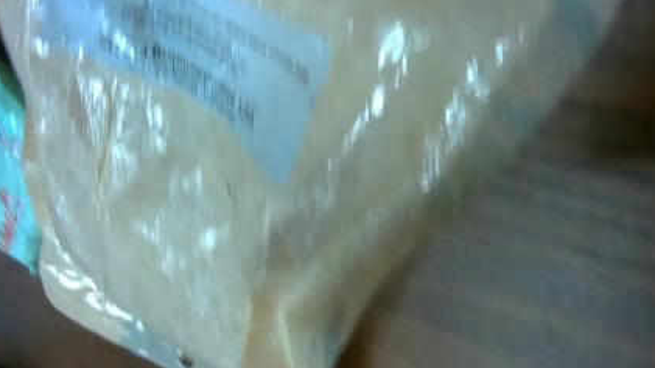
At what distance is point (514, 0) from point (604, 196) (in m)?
0.055

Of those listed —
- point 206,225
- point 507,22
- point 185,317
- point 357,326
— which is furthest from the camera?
point 357,326

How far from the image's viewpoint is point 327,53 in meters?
0.089

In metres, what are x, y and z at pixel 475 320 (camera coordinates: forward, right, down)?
(0.147, 0.044, 0.041)

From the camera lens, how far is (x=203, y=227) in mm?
130

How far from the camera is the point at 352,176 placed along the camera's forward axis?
0.101 m

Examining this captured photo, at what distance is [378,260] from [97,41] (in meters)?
0.082

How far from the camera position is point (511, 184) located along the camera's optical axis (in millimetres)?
121

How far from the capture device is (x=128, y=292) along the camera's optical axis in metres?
0.161

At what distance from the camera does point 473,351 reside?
15.4 cm

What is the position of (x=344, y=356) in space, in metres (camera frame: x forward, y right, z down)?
(0.191, 0.007, 0.067)

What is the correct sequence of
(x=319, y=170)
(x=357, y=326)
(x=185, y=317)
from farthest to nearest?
(x=357, y=326) > (x=185, y=317) > (x=319, y=170)

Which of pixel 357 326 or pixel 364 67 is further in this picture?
pixel 357 326

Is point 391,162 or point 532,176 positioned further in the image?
point 532,176

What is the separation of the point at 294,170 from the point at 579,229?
0.068 meters

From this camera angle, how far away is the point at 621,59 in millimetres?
97

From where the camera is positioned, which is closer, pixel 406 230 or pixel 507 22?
pixel 507 22

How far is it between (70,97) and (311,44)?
7.6 centimetres

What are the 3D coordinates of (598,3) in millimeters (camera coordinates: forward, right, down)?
(92, 49, -33)

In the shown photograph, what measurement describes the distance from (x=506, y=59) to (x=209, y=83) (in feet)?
0.197

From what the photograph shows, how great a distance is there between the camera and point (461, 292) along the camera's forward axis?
0.145 m

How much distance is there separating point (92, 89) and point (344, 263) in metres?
0.076

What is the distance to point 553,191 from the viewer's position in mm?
116
